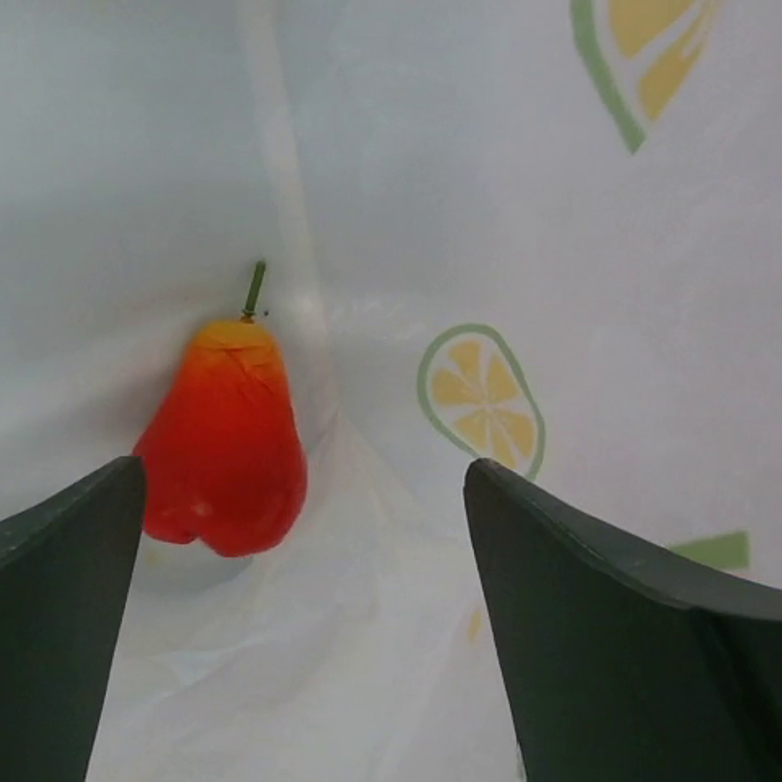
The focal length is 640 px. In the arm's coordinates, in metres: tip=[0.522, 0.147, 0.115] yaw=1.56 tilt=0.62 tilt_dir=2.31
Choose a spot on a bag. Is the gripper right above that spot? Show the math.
Bag: at (23, 246)
Spot straight below the gripper: (213, 372)
Offset right in the image: about -0.043 m
Offset up in the image: about 0.035 m
Image right, in the arm's axes = (cos(yaw), sin(yaw)) = (cos(1.56), sin(1.56)) = (0.011, 1.000)
Image up, in the arm's axes = (-sin(yaw), cos(yaw)) = (-1.000, 0.011)
Move = offset right * image right + offset up * image up = -0.043 * (0.011, 1.000) + 0.035 * (-1.000, 0.011) = (-0.035, -0.043) m
Goal = tip + move = (0.522, 0.147) + (-0.035, -0.043) = (0.487, 0.104) m
Length of the move = sqrt((-0.035)^2 + (-0.043)^2) = 0.055 m
Lined up (within 0.02 m)? 0.055 >= 0.02, so no
